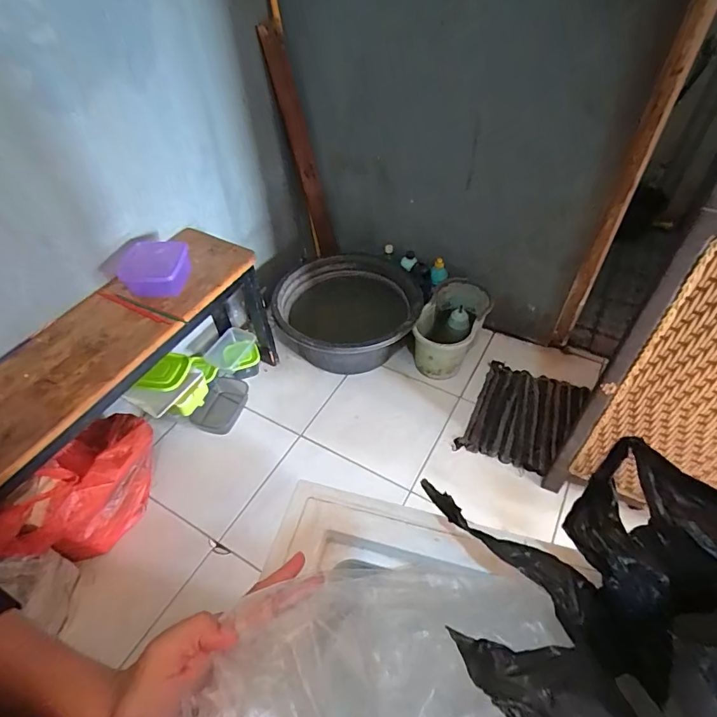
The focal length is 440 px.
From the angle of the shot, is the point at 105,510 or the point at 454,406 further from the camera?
the point at 454,406

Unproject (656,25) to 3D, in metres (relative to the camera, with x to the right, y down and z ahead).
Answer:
(0.745, -0.830, 1.103)

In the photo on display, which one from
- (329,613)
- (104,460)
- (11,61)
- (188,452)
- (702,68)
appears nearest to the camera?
(329,613)

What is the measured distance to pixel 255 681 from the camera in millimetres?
282

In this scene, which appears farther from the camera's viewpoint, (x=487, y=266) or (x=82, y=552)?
(x=487, y=266)

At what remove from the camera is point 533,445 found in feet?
4.682

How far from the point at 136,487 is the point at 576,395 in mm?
1467

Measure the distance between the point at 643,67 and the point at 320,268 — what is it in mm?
1153

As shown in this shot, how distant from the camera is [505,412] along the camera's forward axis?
1.517 m

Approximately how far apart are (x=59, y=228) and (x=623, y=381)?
1.318 metres

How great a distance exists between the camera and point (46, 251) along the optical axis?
103.7cm

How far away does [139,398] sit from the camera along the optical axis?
1276 millimetres

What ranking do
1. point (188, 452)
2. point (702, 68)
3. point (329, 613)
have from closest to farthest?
point (329, 613), point (188, 452), point (702, 68)

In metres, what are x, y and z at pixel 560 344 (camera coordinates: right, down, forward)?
(0.773, -0.055, 1.688)

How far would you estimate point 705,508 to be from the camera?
28.6 cm

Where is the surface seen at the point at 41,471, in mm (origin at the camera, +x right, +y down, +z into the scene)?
(-710, 253, 990)

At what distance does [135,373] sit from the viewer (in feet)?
3.480

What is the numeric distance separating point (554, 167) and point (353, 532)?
157.8 centimetres

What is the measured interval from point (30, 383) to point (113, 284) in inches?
12.84

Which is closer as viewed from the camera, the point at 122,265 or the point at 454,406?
the point at 122,265

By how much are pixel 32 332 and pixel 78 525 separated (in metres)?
0.478

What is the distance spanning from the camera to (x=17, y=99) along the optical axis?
885 millimetres

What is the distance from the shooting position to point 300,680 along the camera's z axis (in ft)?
0.922
